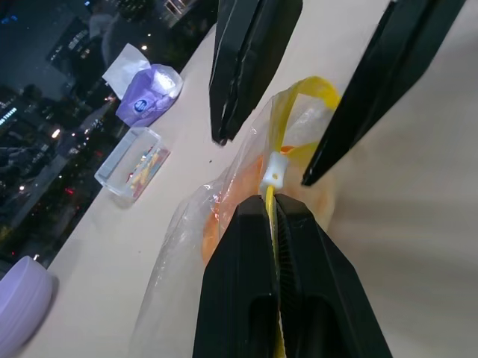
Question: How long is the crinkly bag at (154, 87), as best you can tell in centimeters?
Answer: Around 13.9 cm.

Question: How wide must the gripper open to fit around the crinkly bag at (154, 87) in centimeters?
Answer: Around 8.1 cm.

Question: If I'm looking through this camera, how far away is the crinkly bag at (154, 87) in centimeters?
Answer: Around 53.5 cm.

